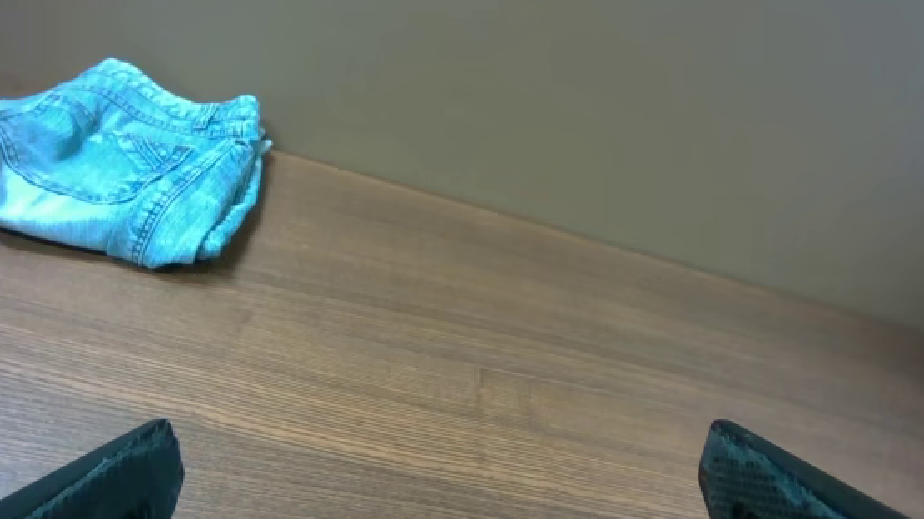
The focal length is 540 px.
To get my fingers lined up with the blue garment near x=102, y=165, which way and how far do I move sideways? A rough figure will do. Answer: Around 0.27 m left.
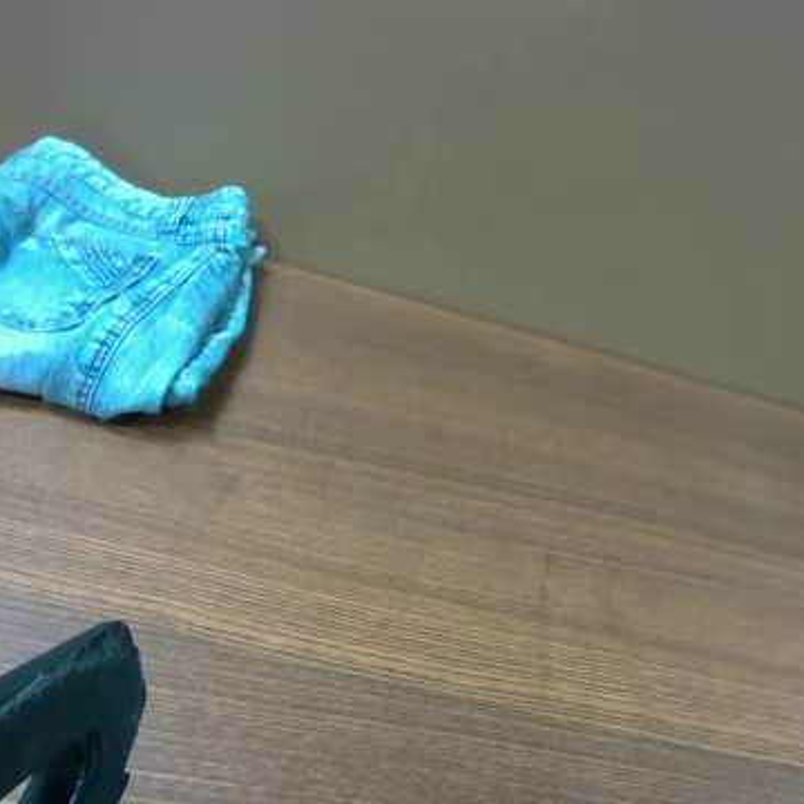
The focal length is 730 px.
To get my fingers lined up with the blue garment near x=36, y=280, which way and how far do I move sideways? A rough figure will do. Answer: Around 0.27 m left.
